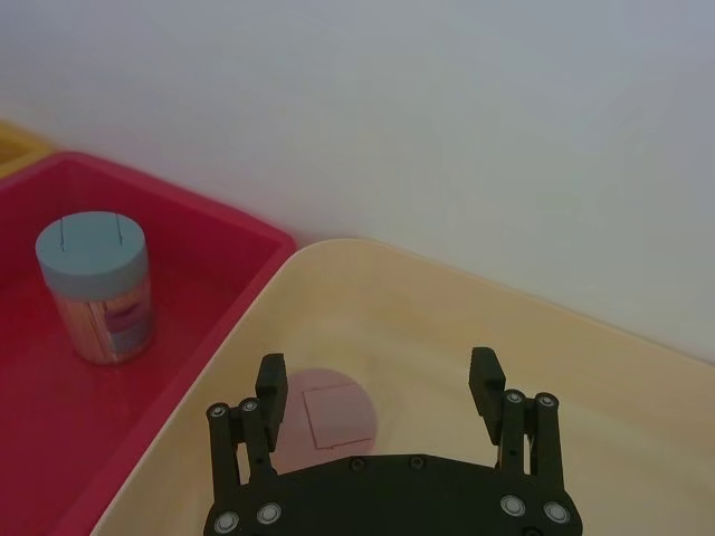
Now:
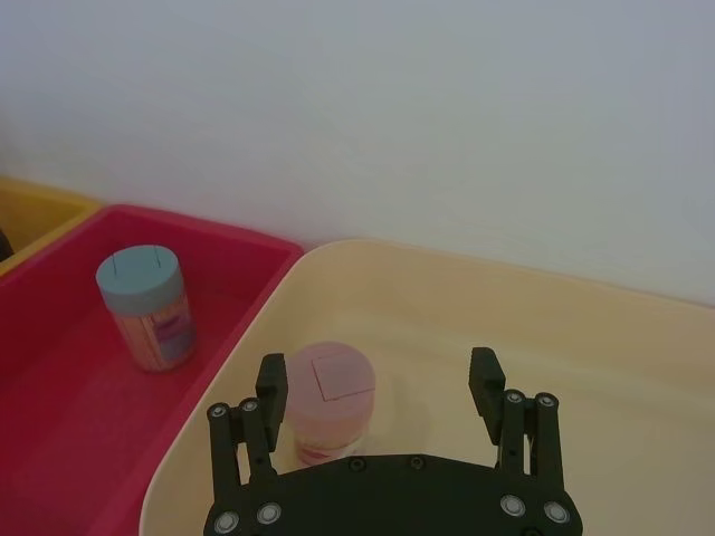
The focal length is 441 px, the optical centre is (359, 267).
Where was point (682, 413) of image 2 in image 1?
[676, 469]
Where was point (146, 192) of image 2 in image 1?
[112, 144]
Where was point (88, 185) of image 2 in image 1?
[38, 123]
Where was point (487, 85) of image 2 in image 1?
[555, 86]
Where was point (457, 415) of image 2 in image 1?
[447, 451]
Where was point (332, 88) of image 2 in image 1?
[365, 57]
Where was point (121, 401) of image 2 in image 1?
[52, 399]
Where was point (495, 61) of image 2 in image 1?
[572, 60]
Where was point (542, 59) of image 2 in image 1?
[629, 67]
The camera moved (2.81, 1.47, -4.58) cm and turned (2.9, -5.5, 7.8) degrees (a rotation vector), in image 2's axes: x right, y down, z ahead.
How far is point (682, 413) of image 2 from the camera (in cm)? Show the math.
Match in image 1: (676, 469)
Lens distortion: small
Corrected for the turn = (676, 469) rotated by (-2.9, 5.5, -7.8) degrees = (784, 462)
Shift in x = 784 − 682 = 102 px
Pixels from centre = 784 − 359 = 425 px
Depth = (focal length × move right − pixels from centre × move ahead) ÷ shift = (441 × 2.81 − 425 × (-4.58)) ÷ 102 = (1239.21 − (-1946.5)) ÷ 102 = 3185.71 ÷ 102 = 31.2 cm
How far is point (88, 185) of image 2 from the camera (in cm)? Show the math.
Match in image 1: (38, 123)
Lens distortion: small
Corrected for the turn = (38, 123) rotated by (-2.9, 5.5, -7.8) degrees = (88, 194)
Shift in y = 194 − 185 = 9 px, too small to triangulate
Depth ≈ 37.5 cm
